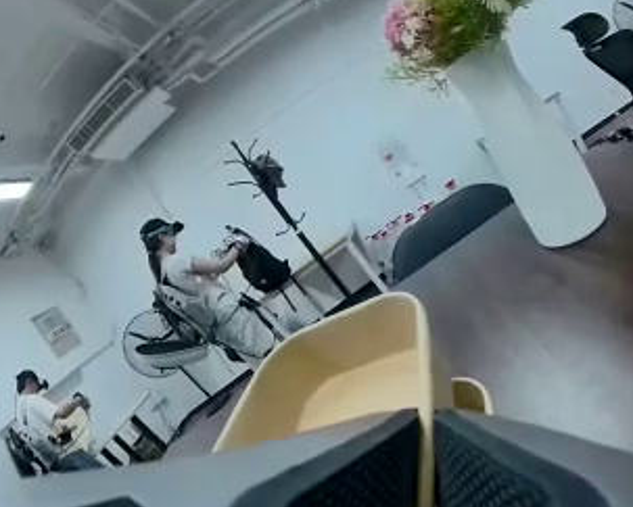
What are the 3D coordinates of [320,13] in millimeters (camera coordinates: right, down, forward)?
(-124, -2482, 2936)

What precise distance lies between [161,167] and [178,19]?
1650 millimetres

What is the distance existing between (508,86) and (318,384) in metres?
0.304

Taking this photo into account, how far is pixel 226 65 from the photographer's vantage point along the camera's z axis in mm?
3227

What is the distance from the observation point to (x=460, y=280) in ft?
1.303

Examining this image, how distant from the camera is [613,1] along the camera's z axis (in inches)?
82.31

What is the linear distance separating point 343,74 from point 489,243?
3.130m

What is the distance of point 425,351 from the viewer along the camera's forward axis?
114 mm

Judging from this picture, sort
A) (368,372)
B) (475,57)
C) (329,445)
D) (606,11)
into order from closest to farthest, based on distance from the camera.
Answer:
(329,445)
(368,372)
(475,57)
(606,11)

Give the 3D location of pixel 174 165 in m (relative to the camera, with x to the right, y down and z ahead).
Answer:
(-1.579, -0.928, 3.523)

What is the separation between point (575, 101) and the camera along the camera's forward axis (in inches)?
96.55

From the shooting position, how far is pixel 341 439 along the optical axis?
88mm

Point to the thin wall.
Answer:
(429,435)

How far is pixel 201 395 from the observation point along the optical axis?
3872 mm

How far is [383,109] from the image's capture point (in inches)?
116.66

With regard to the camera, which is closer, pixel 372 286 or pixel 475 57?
pixel 475 57

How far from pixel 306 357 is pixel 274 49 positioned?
12.032 feet

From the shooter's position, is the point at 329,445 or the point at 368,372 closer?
the point at 329,445
